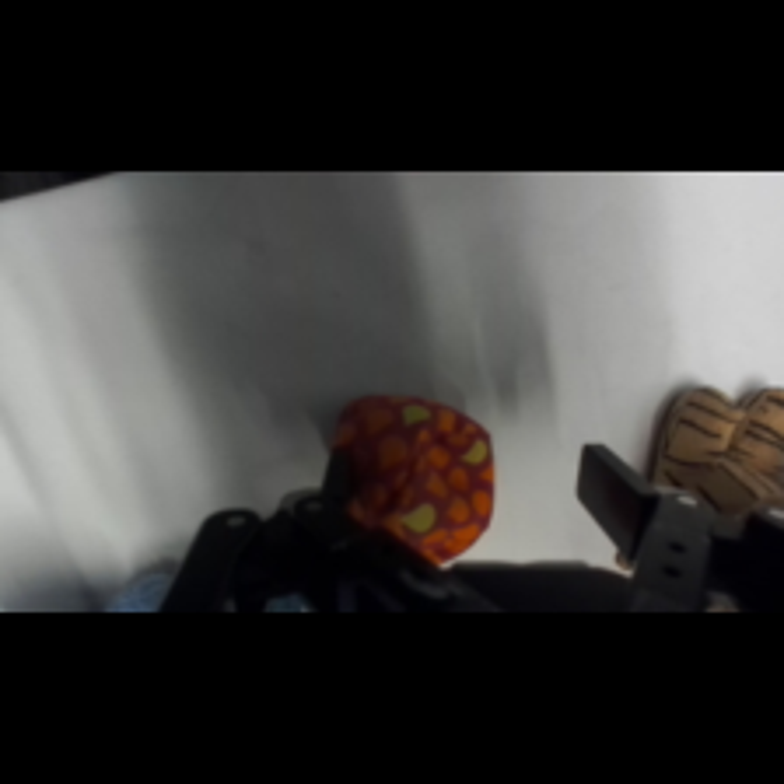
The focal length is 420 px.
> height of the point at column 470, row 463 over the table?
approximately 0.041 m
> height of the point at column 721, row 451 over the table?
approximately 0.019 m
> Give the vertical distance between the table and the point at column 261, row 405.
approximately 0.000 m
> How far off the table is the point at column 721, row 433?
approximately 0.021 m
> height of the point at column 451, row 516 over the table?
approximately 0.048 m
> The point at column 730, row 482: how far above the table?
approximately 0.028 m
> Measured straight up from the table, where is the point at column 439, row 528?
approximately 0.050 m
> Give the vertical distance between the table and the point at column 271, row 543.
approximately 0.087 m
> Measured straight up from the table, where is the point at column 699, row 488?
approximately 0.025 m
